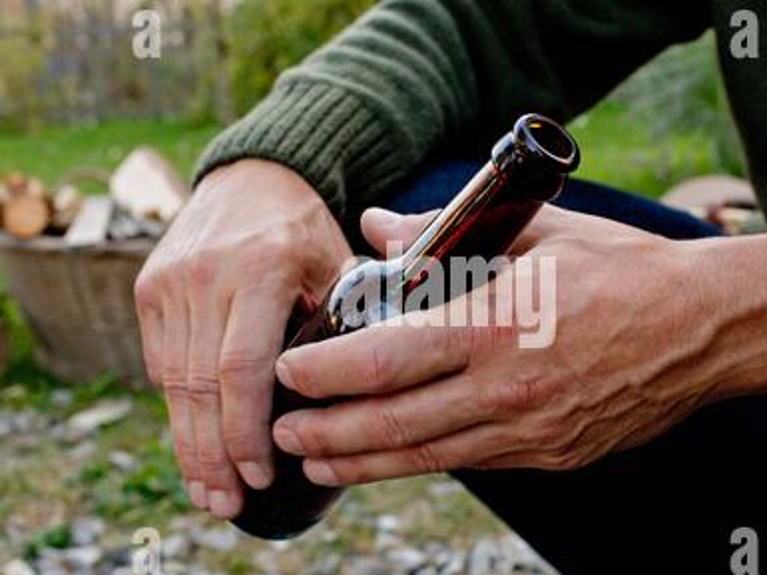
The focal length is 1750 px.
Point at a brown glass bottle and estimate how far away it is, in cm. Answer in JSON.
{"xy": [389, 283], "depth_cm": 84.0}
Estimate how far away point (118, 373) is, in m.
2.10
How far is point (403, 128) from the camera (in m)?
1.00
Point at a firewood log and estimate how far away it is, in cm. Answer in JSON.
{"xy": [148, 186], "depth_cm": 227.3}
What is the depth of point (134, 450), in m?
1.86
